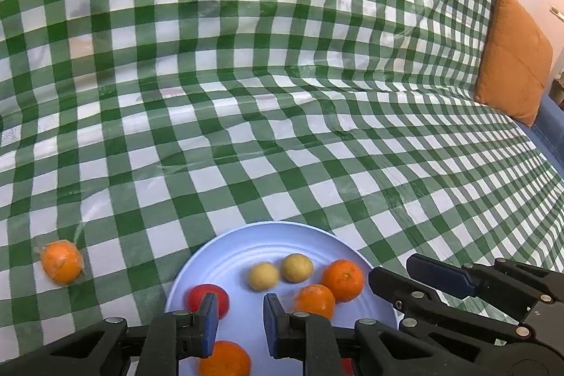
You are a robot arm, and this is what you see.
i need the depth for the smaller tan fruit at (297, 268)
Answer in a sentence.
The camera is 10.2 in from the smaller tan fruit at (297, 268).
i need the depth for the plate at (224, 261)
Answer in a sentence.
The camera is 10.4 in from the plate at (224, 261).
i need the depth for the orange at (229, 364)
Answer in a sentence.
The camera is 7.8 in from the orange at (229, 364).
Does the smaller tan fruit at (297, 268) stretch wider than 2 in? Answer yes or no.
No.
I want to know how far the smaller tan fruit at (297, 268) is from the orange at (229, 364). Answer in a sentence.
They're about 4.1 in apart.
